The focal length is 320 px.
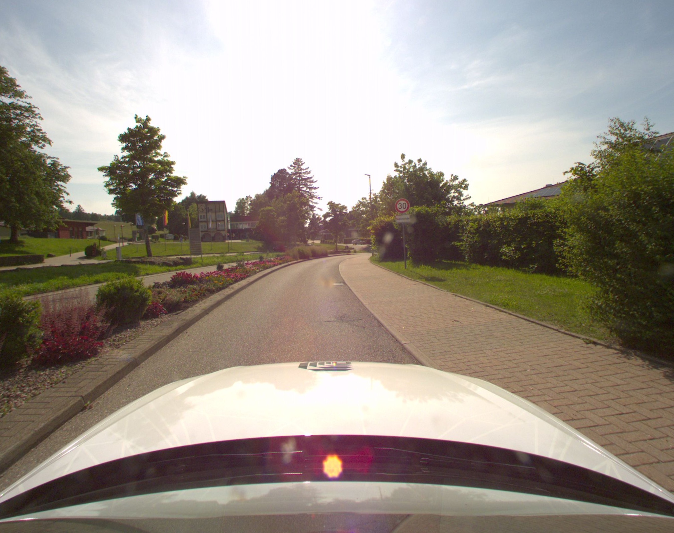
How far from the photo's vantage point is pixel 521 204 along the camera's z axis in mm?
12452

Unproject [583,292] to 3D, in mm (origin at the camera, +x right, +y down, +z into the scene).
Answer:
(3050, 309, 4222)

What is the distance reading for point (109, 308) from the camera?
216 inches

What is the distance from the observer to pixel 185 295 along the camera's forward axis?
7.23 m

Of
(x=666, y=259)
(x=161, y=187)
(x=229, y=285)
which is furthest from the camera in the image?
(x=161, y=187)

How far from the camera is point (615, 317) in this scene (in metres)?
3.97

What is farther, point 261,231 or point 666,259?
point 261,231

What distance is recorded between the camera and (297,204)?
153ft

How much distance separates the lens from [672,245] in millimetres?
3245

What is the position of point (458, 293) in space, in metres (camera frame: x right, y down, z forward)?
(2.86, 0.61, 7.90)

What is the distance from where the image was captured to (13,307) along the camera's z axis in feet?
12.4

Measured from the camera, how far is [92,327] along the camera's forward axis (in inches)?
184

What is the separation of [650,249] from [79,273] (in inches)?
729

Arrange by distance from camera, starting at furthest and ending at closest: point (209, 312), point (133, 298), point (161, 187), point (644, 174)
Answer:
point (161, 187) > point (209, 312) > point (133, 298) > point (644, 174)

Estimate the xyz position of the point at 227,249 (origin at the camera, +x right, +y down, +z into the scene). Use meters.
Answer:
(-22.18, -3.54, 63.76)

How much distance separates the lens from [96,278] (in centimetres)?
1362

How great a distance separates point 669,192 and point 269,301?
24.7 ft

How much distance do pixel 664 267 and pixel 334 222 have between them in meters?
56.3

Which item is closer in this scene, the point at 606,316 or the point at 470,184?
the point at 606,316

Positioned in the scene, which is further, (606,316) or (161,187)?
(161,187)

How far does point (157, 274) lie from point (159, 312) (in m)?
13.0

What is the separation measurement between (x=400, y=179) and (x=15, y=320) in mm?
26505

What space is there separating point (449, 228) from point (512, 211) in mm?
5361
